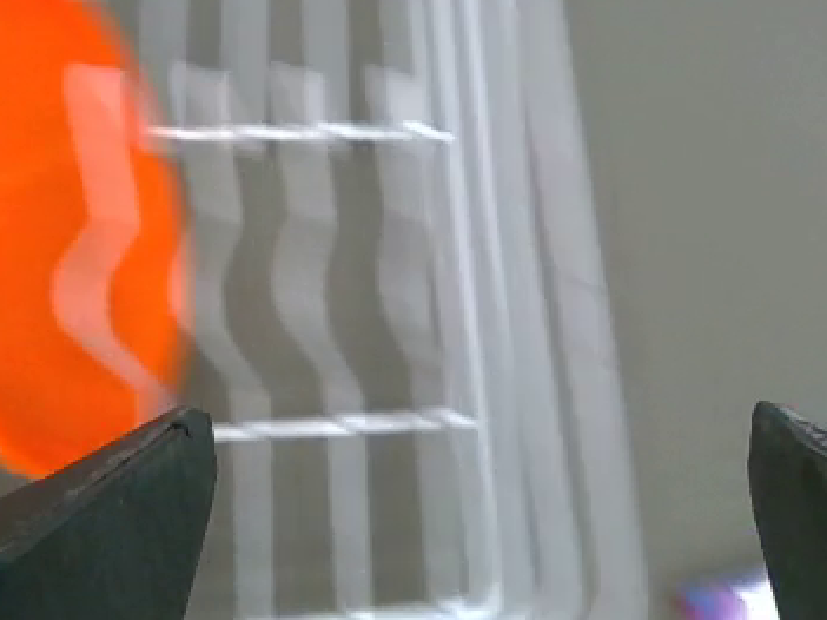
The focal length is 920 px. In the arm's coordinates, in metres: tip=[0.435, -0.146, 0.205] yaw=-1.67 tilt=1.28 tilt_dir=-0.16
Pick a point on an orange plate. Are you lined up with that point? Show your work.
Orange plate: pixel (1, 192)
Where the gripper would land if lowered vertically: (381, 573)
Offset right in the picture ≈ -0.107 m
Offset up in the picture ≈ 0.074 m
Picture right, in the arm's axes = (cos(yaw), sin(yaw)) = (cos(-1.67), sin(-1.67)) = (-0.099, -0.995)
Picture up, in the arm's axes = (-sin(yaw), cos(yaw)) = (0.995, -0.099)
Move = offset right · picture right + offset up · picture up = -0.107 · (-0.099, -0.995) + 0.074 · (0.995, -0.099) = (0.084, 0.099) m
Target = tip + move = (0.435, -0.146) + (0.084, 0.099) = (0.519, -0.047) m
Distance to move = √(0.084² + 0.099²) = 0.130 m
Lined up (within 0.02 m)? 0.130 ≥ 0.02, so no
